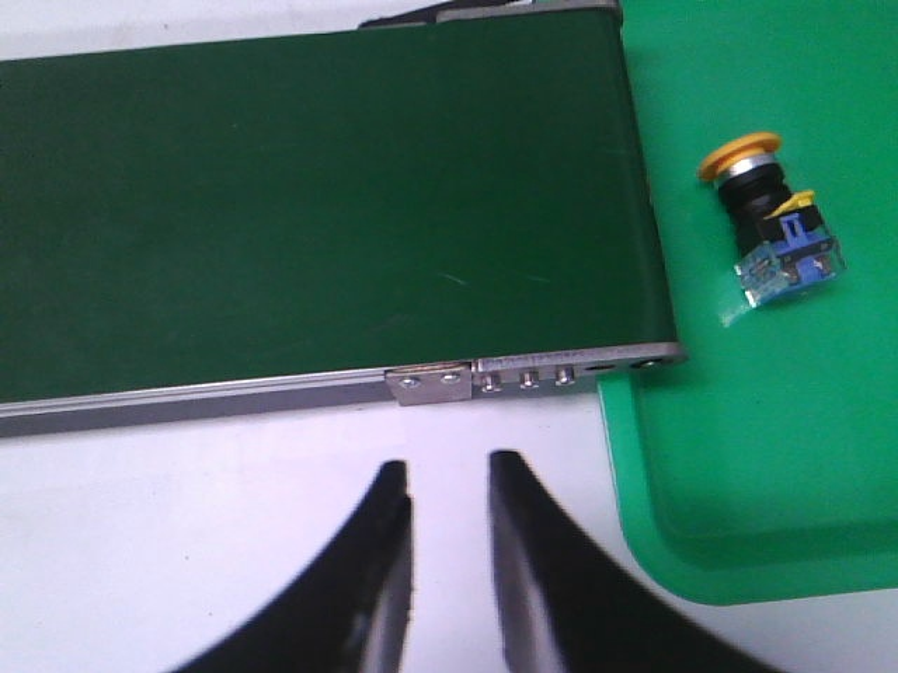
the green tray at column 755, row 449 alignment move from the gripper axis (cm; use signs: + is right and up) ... (+12.6, -7.9)
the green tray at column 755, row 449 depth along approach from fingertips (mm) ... 149
